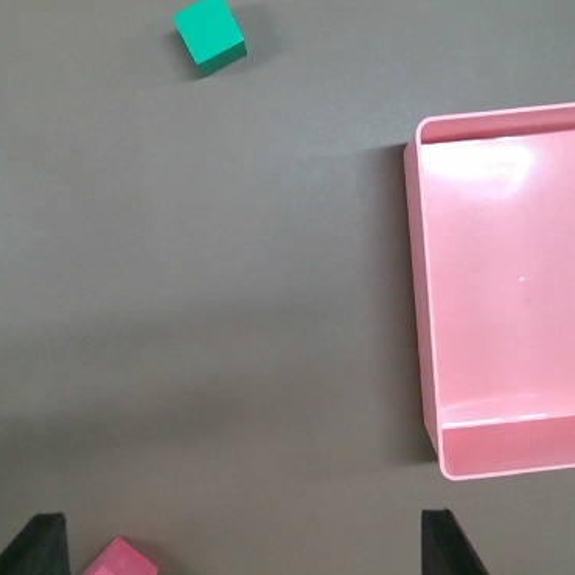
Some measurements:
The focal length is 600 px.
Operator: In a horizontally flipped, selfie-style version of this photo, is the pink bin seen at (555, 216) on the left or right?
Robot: left
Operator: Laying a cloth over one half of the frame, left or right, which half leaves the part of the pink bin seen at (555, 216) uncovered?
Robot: left
